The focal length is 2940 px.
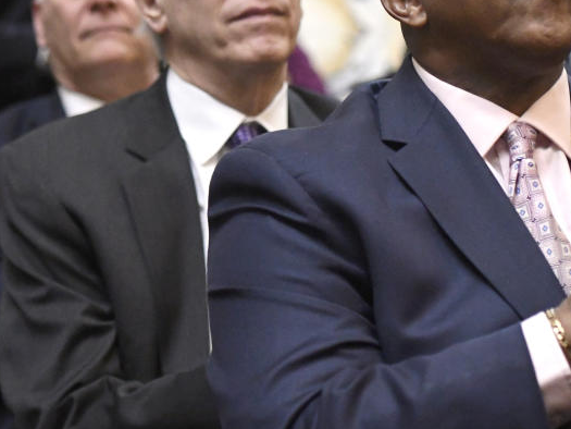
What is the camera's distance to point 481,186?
12.9ft

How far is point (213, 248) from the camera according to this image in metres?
4.06

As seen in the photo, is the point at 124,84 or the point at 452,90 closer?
the point at 452,90

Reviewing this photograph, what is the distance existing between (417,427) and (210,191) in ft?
2.52

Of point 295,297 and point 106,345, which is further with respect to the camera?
point 106,345

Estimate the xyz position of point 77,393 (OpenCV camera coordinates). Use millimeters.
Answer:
(-333, 287, 4739)

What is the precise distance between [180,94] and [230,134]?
5.8 inches

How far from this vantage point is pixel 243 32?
5.65m

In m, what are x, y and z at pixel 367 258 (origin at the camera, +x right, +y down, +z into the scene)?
(0.11, 0.06, 3.85)

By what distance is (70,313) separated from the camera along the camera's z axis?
16.1ft

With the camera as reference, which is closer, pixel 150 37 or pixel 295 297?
pixel 295 297

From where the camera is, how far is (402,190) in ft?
13.0

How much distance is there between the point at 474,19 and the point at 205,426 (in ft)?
2.93

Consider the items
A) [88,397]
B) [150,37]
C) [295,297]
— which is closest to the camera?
[295,297]

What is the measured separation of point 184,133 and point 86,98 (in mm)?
1273

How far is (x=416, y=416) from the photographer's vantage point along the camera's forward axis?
11.4 ft

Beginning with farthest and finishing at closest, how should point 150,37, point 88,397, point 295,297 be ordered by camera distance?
point 150,37 > point 88,397 > point 295,297

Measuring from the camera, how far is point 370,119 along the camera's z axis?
4176mm

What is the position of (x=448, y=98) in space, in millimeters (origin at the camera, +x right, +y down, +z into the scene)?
(231, -164, 4162)

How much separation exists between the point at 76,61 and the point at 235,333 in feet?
10.0

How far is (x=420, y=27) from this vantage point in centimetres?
422

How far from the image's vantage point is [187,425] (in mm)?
4588

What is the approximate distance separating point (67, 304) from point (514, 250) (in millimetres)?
1311
